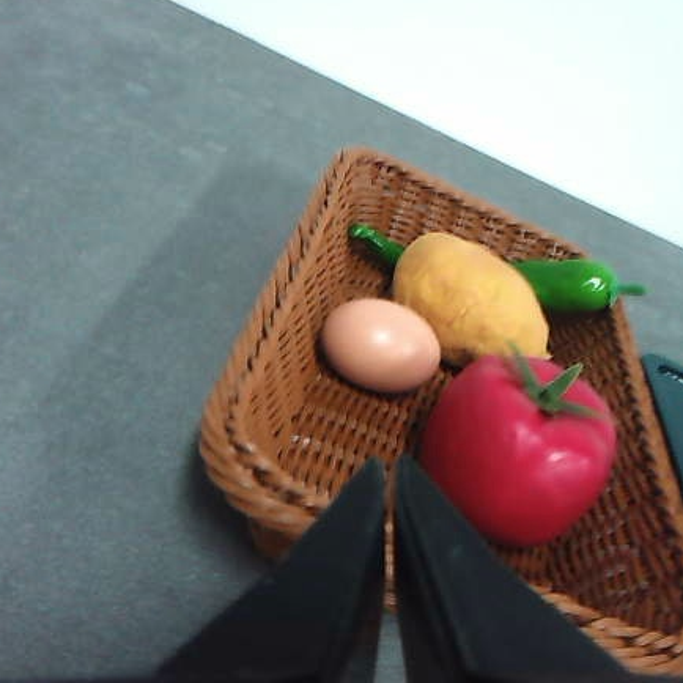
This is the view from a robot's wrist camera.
- Relative to the green pepper seen at <567, 284>, is steering to the right a move away from or toward it?
1) away from
2) toward
- 2
- If a tracker's offset is estimated x minus true x (rightward positive), and it put the estimate on the deep-red tomato seen at <520, 452> when the truth was the pale pink fruit seen at <378, 343>, is the offset negative or positive?
1) negative
2) positive
- 2
- If you packed items into a bag while scanning the picture left to right, would the deep-red tomato seen at <520, 452> go in after the pale pink fruit seen at <378, 343>?
1) yes
2) no
- 1
- If a gradient fades the image to black at its bottom edge, which of the deep-red tomato seen at <520, 452> or the pale pink fruit seen at <378, 343> would be dimmed more?
1) the deep-red tomato
2) the pale pink fruit
- 1
- Would a rule saying the gripper must be to the left of the orange-yellow fruit seen at <471, 301>, in the camera's view, be satisfied?
1) yes
2) no
- 1
- Pulling a blind down over this picture from the top, which disappears first: the pale pink fruit seen at <378, 343> or the deep-red tomato seen at <520, 452>?
1) the deep-red tomato
2) the pale pink fruit
- 2
